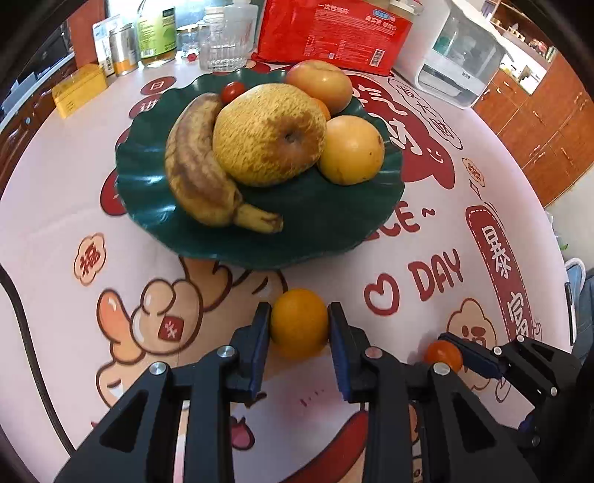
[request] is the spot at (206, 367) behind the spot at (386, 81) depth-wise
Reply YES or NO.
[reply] NO.
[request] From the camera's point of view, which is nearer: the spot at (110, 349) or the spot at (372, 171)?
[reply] spot at (110, 349)
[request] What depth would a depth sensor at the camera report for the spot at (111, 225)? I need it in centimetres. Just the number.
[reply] 13.1
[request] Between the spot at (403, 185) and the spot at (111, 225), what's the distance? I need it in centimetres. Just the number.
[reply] 22.5
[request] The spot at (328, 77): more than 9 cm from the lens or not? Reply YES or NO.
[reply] YES.
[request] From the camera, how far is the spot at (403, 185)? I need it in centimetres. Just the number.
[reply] 15.6
